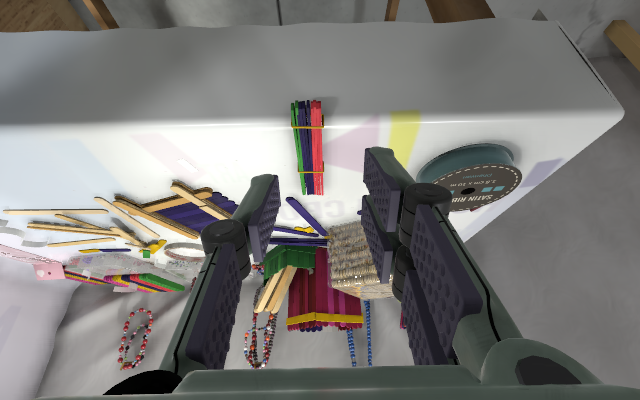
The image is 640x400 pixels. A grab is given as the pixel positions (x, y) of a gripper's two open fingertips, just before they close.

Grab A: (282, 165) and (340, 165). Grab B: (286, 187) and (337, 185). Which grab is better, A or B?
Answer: A

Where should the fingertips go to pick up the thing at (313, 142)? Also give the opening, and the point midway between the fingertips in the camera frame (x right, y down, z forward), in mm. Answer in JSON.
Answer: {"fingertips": [[285, 153], [335, 152]], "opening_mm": 42, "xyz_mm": [-8, -38, 227]}

